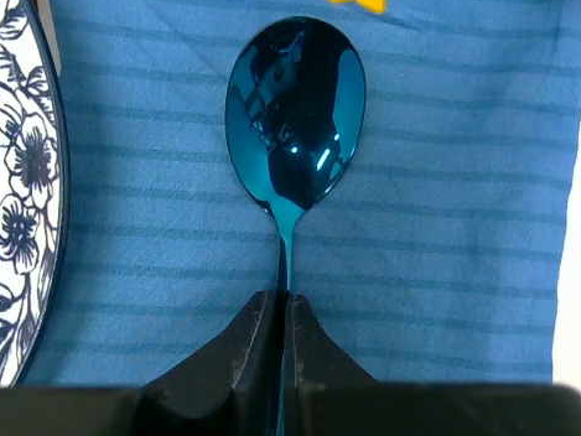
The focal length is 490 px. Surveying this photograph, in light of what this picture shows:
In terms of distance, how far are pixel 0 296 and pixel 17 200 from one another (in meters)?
0.03

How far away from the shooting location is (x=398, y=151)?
15.1cm

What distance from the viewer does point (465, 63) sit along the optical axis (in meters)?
0.15

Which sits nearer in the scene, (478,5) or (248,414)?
(248,414)

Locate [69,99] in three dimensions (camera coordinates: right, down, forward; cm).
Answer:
(-6.2, -3.3, 13.9)

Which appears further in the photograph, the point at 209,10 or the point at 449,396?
the point at 209,10

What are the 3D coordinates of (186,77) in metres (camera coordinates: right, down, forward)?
(-0.030, -0.041, 0.143)

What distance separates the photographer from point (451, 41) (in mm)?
152

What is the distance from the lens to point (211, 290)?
0.14 meters

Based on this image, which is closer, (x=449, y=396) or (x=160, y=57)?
(x=449, y=396)

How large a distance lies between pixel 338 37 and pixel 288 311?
7.6 cm

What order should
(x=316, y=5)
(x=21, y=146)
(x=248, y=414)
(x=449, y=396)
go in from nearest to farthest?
(x=449, y=396), (x=248, y=414), (x=21, y=146), (x=316, y=5)

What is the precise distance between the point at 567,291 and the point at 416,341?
5.7 centimetres

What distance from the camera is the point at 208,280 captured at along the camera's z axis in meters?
0.14

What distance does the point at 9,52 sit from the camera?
0.405ft

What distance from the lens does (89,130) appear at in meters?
0.14

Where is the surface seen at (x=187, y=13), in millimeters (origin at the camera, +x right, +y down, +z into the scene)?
(-30, -59, 143)

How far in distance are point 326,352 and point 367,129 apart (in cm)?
7.9

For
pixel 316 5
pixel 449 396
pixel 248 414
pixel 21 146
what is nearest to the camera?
pixel 449 396

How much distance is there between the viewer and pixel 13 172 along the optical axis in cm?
12.7

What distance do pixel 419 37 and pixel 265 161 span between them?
0.206ft

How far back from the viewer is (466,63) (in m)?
0.15

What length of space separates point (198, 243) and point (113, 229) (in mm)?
25
